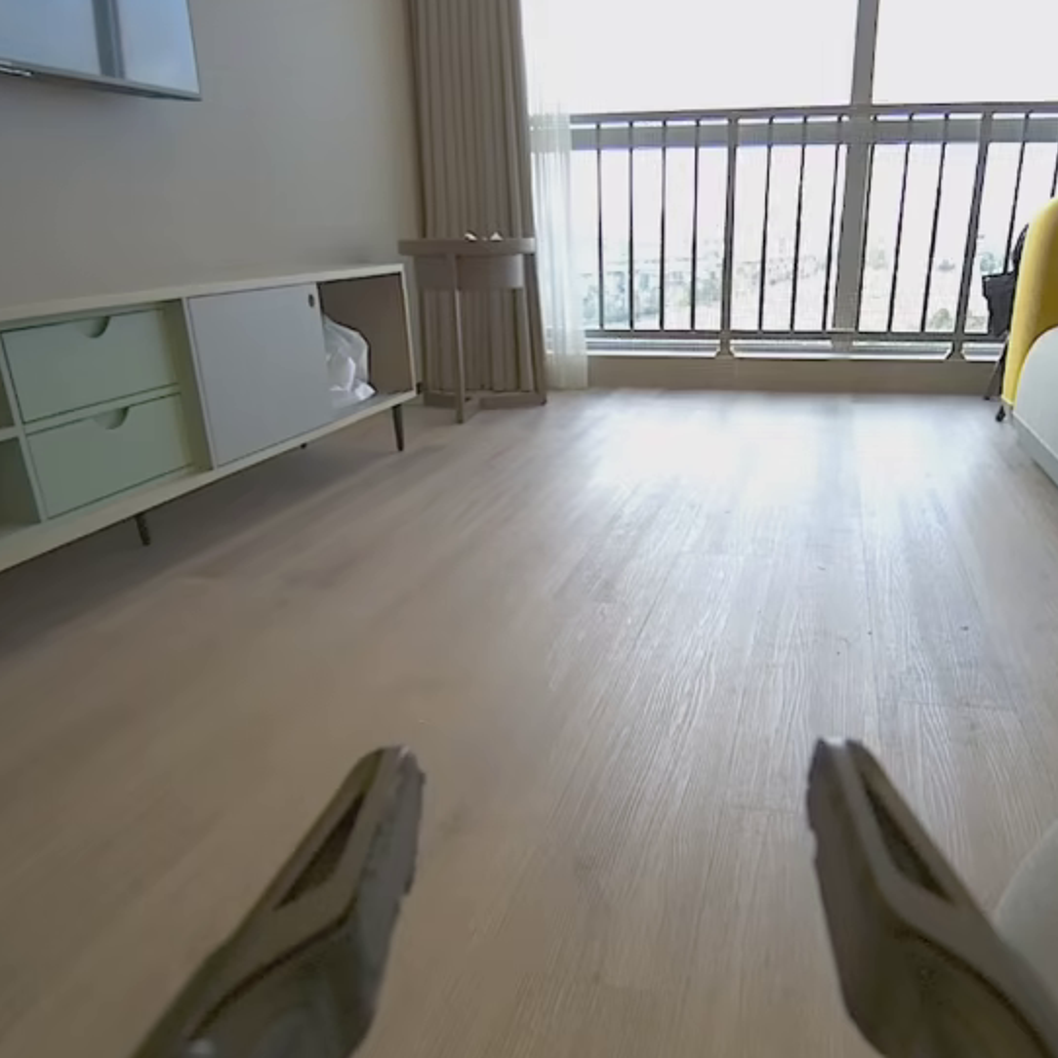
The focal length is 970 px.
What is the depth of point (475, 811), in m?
1.05
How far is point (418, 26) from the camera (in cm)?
303.2
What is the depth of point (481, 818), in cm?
103.3
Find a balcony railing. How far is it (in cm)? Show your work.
Location: (785, 223)
Edges: (848, 105), (852, 346)
Size in the image = √((852 - 848)² + (346 - 105)²) = 241 px
Actual size ≈ 75.5 cm
Depth = focal length × actual size / size in the image = 970 × 75.5 / 241 = 303.9 cm
